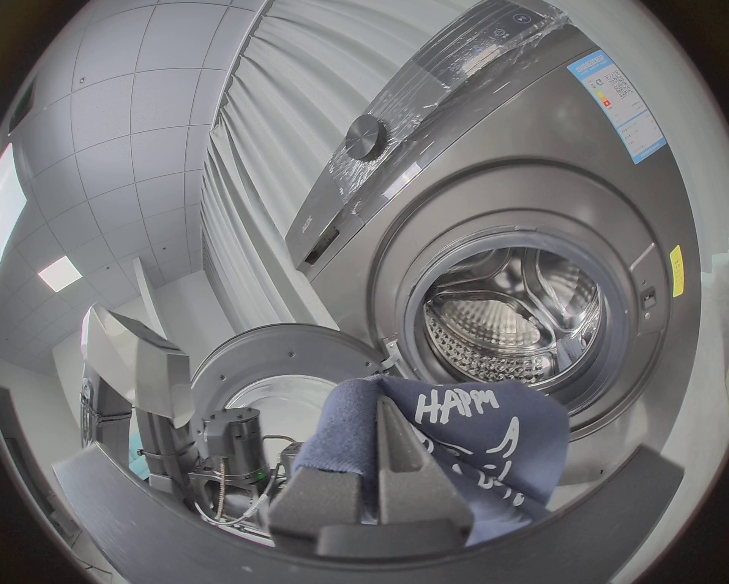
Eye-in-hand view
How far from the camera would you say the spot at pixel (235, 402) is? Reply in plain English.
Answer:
The camera is 27.8cm from the spot at pixel (235, 402).
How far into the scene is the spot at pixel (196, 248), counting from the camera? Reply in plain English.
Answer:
Somewhere near 301.5cm.
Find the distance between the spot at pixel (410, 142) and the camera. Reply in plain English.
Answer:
The spot at pixel (410, 142) sits about 19.2cm away.
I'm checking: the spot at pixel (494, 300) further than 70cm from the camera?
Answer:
No.
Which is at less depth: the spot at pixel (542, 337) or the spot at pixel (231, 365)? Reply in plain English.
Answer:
The closer one is the spot at pixel (231, 365).
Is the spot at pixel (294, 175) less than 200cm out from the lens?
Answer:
Yes.
